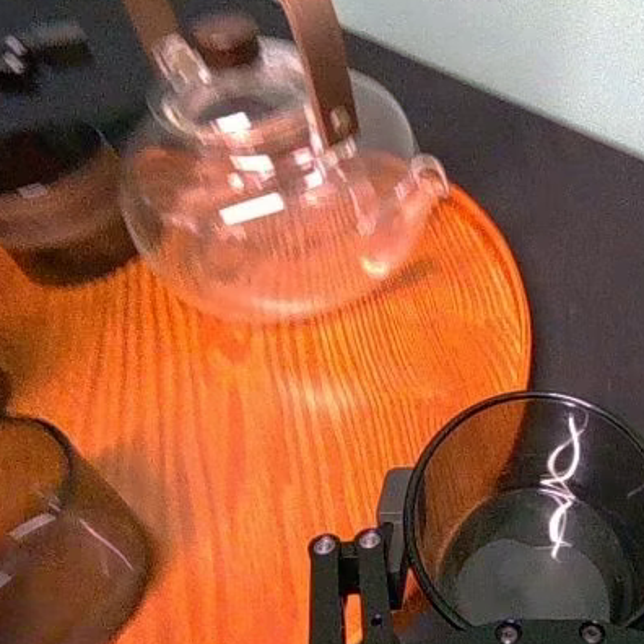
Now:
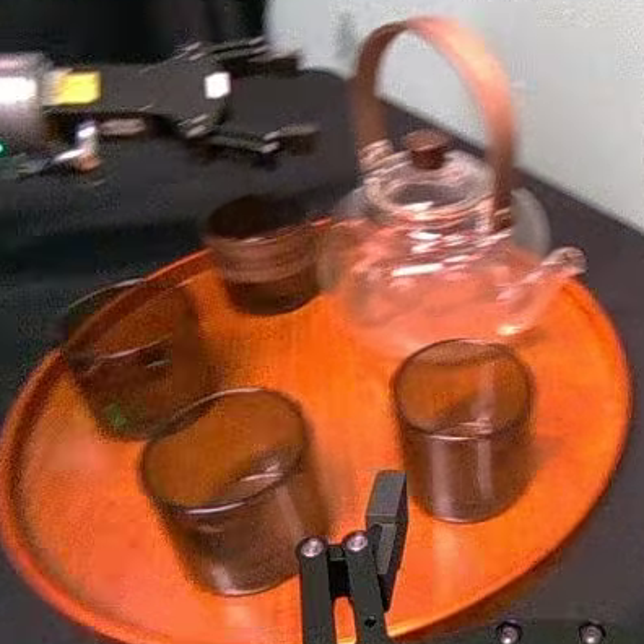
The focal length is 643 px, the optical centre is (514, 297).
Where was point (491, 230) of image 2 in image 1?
[326, 146]
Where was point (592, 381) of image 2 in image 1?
[492, 315]
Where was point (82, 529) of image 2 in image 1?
out of view
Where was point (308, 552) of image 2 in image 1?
on the gripper
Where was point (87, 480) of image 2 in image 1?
out of view
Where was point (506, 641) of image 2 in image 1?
on the gripper
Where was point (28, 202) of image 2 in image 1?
out of view
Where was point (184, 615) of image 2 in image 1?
out of view
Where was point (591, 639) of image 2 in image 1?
on the gripper
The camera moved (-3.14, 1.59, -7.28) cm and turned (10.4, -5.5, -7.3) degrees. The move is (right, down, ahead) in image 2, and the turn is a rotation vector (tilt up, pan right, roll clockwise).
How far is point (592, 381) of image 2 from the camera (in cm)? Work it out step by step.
Match in image 1: (492, 315)
Lens distortion: small
Corrected for the turn = (492, 315) rotated by (-10.4, 5.5, 7.3) degrees = (544, 435)
Disparity in y = 435 - 381 = 54 px
Pixels from centre = 435 - 297 = 138 px
Depth = (focal length · move down - pixels from centre · move ahead) / disparity = (643 · 1.59 - 138 · (-7.28)) / 54 = (1022.37 - (-1004.64)) / 54 = 2027.01 / 54 = 37.5 cm
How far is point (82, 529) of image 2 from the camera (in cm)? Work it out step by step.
Match in image 1: out of view, so can't triangulate
Depth by eye ≈ 29.1 cm
